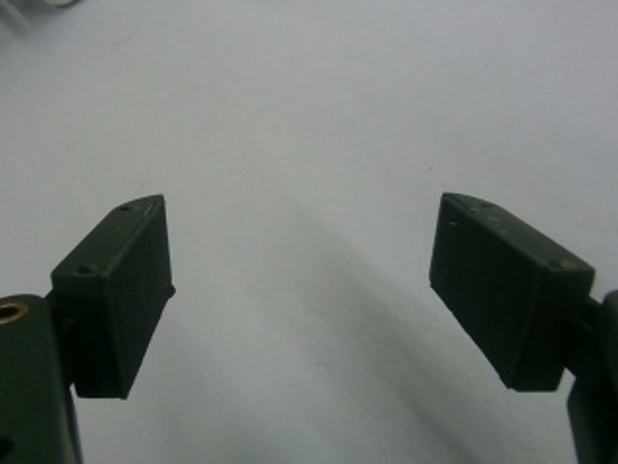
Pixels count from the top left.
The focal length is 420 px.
Along the camera's viewing axis, pixel (346, 39) is 8.9in out.
Measured point to point, pixel (41, 184) and pixel (223, 74) are 4.7in apart.
Going straight from pixel (346, 39) to pixel (421, 236) covers 5.0in.
Pixel (253, 217) lies at roughly 7.1in from the camera.
As for pixel (474, 93) and pixel (41, 184), the farther away is pixel (41, 184).
